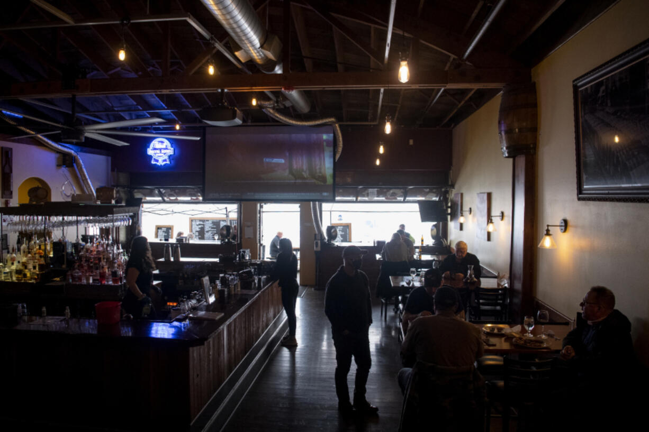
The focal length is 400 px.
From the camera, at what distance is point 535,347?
3561 millimetres

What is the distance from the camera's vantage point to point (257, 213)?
1116 centimetres

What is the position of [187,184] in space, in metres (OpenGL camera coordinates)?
(-3.83, 0.89, -11.20)

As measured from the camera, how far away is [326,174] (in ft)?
27.9

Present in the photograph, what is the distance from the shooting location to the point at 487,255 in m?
7.41

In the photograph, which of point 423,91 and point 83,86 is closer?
point 83,86

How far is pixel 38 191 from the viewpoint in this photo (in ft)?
19.8

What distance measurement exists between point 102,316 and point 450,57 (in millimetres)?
5993

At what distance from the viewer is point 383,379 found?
15.9 ft

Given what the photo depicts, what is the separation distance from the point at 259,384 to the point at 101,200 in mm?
3842

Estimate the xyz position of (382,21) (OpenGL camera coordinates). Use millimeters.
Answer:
(759, 2528, -5184)

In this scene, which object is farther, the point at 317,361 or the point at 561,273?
the point at 317,361

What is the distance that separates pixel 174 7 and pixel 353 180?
19.4 ft

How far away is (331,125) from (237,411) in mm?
6203

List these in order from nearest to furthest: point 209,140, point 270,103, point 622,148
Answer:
1. point 622,148
2. point 270,103
3. point 209,140

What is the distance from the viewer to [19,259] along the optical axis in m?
6.49

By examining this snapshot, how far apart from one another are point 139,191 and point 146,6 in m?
6.40

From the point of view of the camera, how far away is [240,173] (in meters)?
8.76

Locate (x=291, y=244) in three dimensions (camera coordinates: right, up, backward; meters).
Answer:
(-0.51, -0.44, -6.16)

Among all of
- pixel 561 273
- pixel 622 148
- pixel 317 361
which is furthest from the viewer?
pixel 317 361

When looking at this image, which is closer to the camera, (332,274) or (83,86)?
(83,86)

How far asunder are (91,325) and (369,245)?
7.65 metres

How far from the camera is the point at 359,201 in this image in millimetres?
11109
